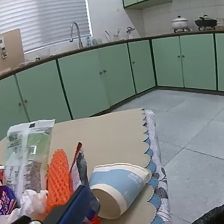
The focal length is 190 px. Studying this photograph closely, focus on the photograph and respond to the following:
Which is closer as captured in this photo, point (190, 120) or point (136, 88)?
point (190, 120)

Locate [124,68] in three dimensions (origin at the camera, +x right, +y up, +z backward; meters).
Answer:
(0.140, 0.534, -2.274)

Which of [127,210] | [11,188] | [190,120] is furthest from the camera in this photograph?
[190,120]

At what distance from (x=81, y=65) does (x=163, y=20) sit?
1.736 meters

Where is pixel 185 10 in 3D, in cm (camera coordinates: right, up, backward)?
(99.3, 159.8, -239.2)

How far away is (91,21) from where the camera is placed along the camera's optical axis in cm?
248.9

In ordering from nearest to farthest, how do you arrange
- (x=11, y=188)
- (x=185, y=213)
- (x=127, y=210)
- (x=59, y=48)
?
1. (x=127, y=210)
2. (x=11, y=188)
3. (x=185, y=213)
4. (x=59, y=48)

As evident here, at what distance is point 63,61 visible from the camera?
1.793 metres

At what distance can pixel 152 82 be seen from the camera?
2.632 meters

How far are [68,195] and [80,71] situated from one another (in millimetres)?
1818

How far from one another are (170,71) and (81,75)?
3.949 ft

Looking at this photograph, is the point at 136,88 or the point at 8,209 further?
the point at 136,88

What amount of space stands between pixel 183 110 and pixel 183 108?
43 millimetres

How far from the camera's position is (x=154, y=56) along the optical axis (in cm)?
252.8

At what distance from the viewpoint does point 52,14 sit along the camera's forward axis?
83.86 inches

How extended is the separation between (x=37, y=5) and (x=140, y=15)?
1794mm

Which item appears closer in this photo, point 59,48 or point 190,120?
point 190,120

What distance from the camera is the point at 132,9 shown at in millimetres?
2869

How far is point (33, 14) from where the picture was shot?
1.980 meters

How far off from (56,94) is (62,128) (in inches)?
52.29

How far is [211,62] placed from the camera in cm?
188.9

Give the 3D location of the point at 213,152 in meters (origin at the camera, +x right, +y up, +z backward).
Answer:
(0.635, -0.252, -1.032)

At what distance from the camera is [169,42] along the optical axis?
88.35 inches
